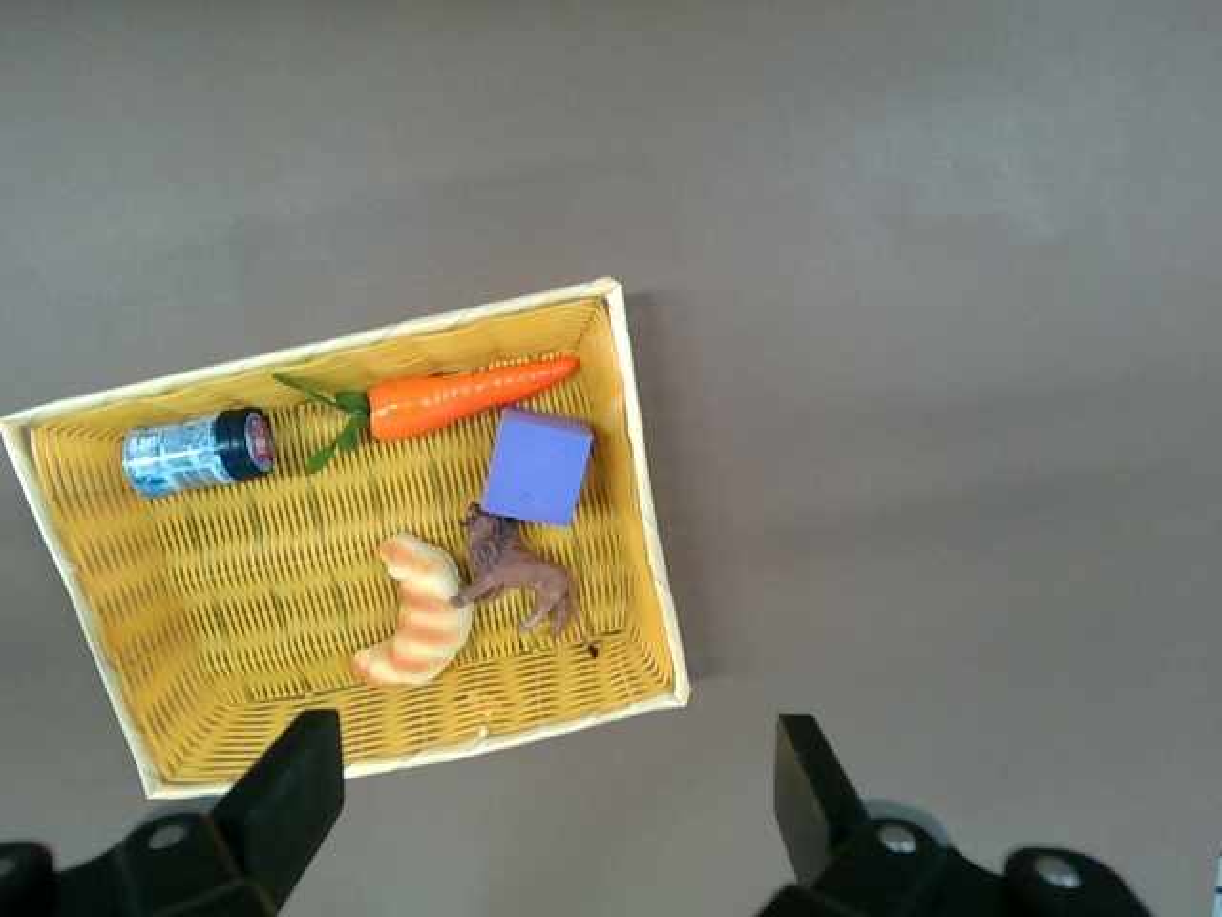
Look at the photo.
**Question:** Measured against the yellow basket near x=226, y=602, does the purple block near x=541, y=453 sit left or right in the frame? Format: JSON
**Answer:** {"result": "right"}

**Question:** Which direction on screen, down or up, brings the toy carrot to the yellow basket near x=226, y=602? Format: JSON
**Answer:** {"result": "down"}

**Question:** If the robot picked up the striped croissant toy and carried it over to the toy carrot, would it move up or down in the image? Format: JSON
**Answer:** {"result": "up"}

